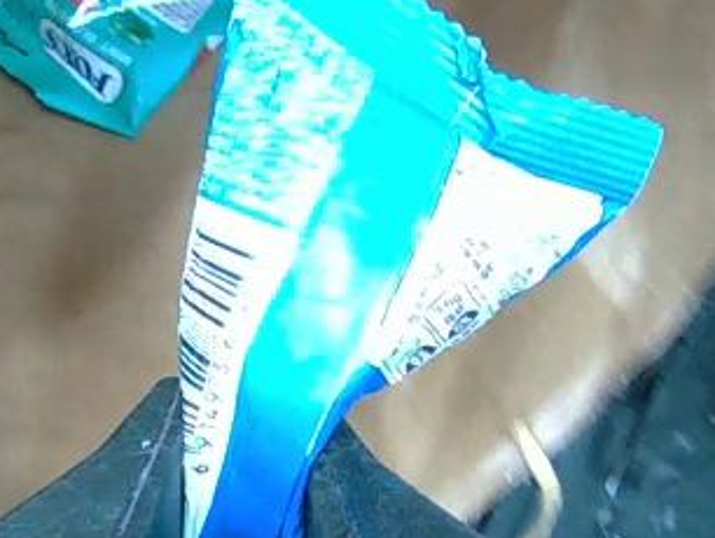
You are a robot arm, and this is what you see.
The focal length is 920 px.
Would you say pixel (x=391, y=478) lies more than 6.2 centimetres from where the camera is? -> Yes.
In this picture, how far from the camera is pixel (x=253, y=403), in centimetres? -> Maybe 11.4 centimetres.
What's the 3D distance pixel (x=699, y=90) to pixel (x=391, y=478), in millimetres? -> Around 148 millimetres, point to point.
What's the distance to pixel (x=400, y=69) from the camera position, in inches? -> 4.7 inches, roughly.
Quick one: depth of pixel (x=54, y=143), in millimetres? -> 332 millimetres or so.
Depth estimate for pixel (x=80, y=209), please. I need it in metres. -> It's about 0.319 metres away.
